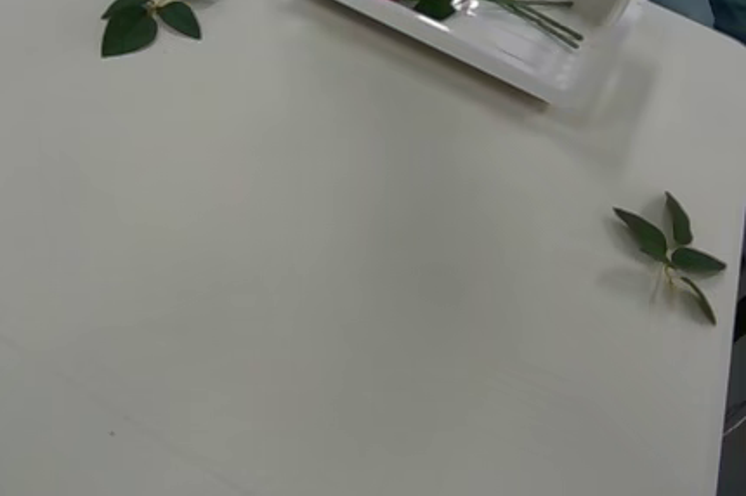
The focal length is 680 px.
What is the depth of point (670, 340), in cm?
53.4
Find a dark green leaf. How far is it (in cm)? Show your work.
Position in the image: (646, 238)
Edge pixels: (617, 208), (667, 257)
Size in pixels = sqrt((667 - 617)^2 + (257 - 208)^2) = 70 px
Real size ≈ 6.0 cm
Depth = focal length * real size / size in pixels = 680 * 6.0 / 70 = 58.3 cm
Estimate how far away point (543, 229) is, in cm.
58.8
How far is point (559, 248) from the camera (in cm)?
57.5
